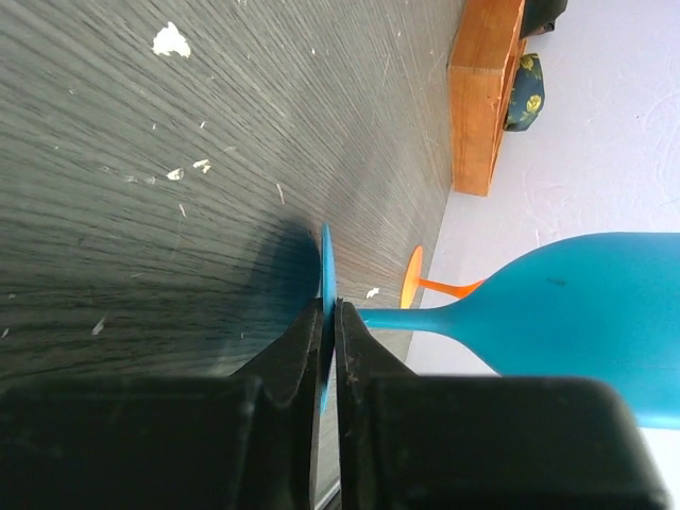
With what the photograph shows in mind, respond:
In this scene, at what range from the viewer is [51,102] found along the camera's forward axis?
69 millimetres

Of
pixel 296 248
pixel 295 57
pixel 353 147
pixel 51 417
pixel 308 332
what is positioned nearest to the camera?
pixel 51 417

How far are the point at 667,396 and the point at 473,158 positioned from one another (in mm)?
392

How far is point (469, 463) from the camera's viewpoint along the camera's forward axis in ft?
0.099

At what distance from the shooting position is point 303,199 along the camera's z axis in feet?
0.541

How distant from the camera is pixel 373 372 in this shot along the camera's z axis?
8.3 centimetres

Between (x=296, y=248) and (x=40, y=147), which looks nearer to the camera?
(x=40, y=147)

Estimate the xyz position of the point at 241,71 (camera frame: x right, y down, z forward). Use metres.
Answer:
(-0.025, -0.051, 0.112)

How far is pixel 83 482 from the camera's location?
0.029m

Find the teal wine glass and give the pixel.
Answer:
[553,308]

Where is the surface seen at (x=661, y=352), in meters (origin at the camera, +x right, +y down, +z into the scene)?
(0.115, 0.032, 0.145)

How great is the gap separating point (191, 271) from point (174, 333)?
17 mm

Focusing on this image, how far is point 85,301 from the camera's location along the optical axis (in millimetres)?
84

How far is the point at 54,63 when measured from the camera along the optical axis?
68 mm

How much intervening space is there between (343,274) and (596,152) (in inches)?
20.51

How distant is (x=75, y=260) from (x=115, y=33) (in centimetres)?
4.3

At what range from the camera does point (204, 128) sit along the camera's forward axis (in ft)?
0.341

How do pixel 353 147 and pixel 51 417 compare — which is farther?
pixel 353 147
